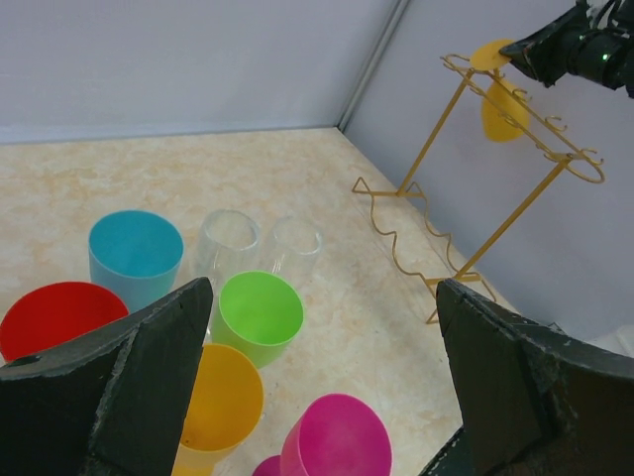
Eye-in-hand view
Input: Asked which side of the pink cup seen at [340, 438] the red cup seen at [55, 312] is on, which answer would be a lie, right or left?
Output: right
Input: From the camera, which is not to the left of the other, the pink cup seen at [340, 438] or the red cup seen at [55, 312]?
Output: the pink cup
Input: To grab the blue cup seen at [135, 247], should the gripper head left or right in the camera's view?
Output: left
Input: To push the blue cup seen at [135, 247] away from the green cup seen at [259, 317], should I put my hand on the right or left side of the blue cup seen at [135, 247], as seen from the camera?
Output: right
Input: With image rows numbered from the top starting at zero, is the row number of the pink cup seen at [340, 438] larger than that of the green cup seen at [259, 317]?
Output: yes
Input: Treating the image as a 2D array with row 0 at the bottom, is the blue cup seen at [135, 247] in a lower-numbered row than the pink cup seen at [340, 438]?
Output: no
